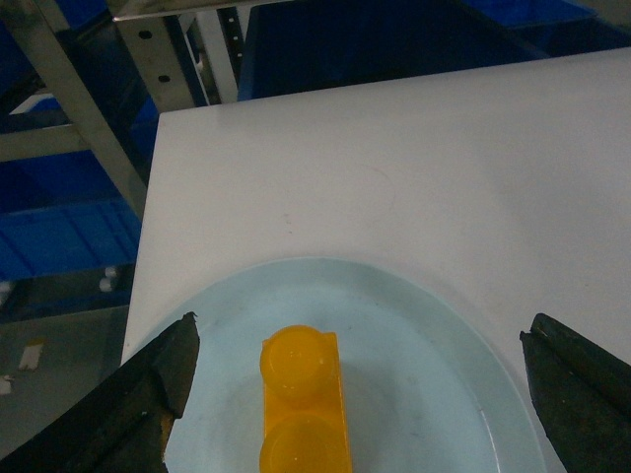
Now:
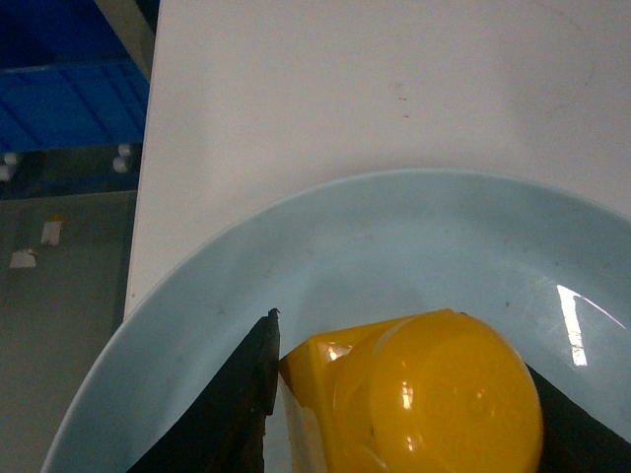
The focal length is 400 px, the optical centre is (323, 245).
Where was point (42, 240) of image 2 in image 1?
[21, 365]
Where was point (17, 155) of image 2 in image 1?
[11, 283]
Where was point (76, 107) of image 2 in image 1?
[71, 239]
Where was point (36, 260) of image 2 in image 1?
[12, 386]
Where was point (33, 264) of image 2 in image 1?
[8, 391]
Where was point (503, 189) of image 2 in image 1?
[333, 265]
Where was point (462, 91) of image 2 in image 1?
[325, 215]
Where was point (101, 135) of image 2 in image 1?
[90, 260]
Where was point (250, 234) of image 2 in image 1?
[202, 299]
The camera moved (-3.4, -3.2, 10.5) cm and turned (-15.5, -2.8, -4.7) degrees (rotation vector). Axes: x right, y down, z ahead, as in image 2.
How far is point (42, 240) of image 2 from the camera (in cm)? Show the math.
Match in image 1: (21, 365)
Lens distortion: small
With the camera's turn undone = (21, 365) rotated by (15.5, 2.8, 4.7) degrees = (56, 229)
Shift in x = 56 - 42 = 14 px
Pixels from centre = 56 - 323 = -267 px
Depth = (focal length * move right - pixels from centre * move ahead) / shift = (400 * (-3.4) - (-267) * 10.5) / 14 = (-1360 - (-2803.5)) / 14 = 1443.5 / 14 = 103.1 cm
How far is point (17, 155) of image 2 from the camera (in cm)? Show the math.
Match in image 1: (11, 283)
Lens distortion: small
With the camera's turn undone = (11, 283) rotated by (15.5, 2.8, 4.7) degrees = (38, 150)
Shift in x = 38 - 17 = 21 px
Pixels from centre = 38 - 323 = -285 px
Depth = (focal length * move right - pixels from centre * move ahead) / shift = (400 * (-3.4) - (-285) * 10.5) / 21 = (-1360 - (-2992.5)) / 21 = 1632.5 / 21 = 77.7 cm
